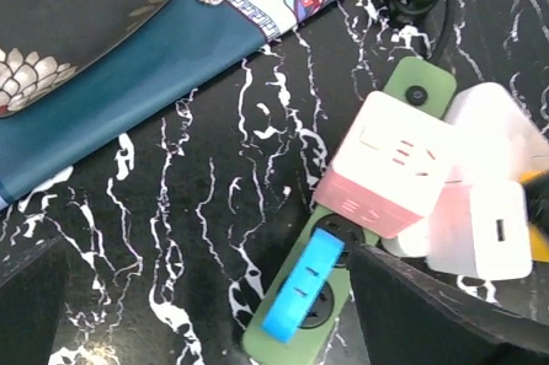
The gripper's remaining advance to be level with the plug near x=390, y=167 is 4 inches.
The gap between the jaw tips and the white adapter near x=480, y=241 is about 7 inches.
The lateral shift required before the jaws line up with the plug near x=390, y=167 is 4 inches to the right.
